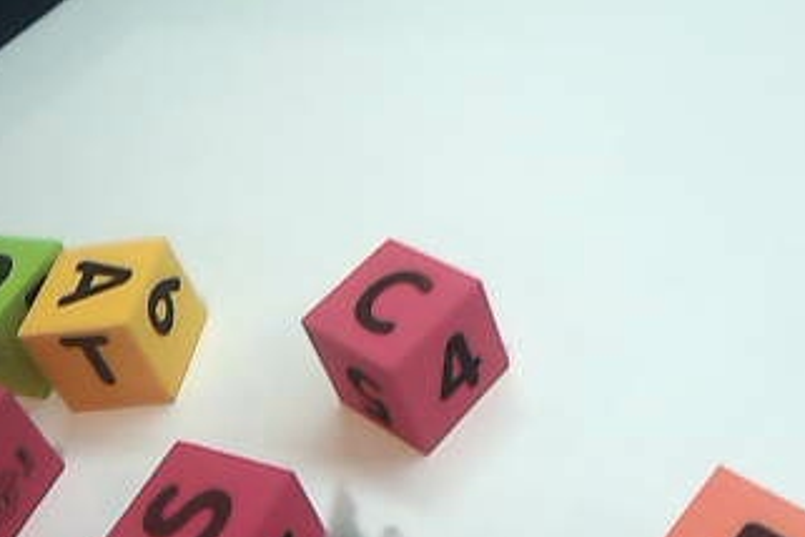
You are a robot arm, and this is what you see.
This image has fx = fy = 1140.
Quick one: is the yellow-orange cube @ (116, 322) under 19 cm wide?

yes

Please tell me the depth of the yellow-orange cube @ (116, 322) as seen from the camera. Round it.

46 cm

